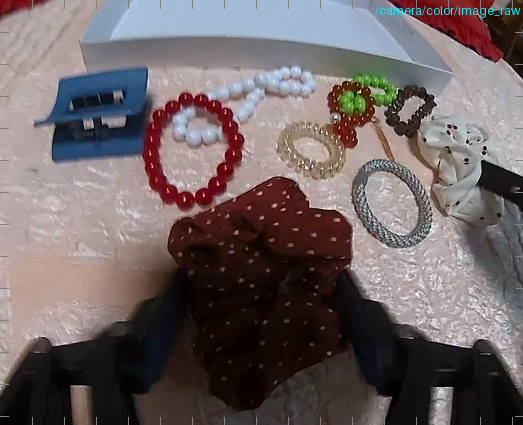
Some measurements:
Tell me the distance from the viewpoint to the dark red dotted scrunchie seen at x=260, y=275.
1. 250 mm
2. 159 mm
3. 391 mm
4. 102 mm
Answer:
4.
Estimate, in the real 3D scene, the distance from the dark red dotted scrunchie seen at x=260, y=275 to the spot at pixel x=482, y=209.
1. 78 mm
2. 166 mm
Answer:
2.
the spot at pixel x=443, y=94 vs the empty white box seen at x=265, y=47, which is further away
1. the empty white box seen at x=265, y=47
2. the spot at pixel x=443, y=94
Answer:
2.
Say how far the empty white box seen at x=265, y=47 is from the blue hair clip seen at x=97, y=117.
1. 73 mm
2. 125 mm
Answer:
2.
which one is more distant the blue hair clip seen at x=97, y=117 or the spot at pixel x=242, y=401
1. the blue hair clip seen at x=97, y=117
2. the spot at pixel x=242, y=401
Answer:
1.
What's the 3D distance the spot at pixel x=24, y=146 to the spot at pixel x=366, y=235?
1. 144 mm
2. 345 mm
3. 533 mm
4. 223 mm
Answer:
4.
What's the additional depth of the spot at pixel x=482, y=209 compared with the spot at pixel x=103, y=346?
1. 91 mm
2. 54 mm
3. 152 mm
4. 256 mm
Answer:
1.
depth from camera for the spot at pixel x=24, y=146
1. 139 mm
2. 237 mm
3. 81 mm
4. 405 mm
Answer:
1.
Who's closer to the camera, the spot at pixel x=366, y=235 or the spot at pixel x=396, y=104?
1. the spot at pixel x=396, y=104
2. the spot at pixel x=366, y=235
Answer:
2.
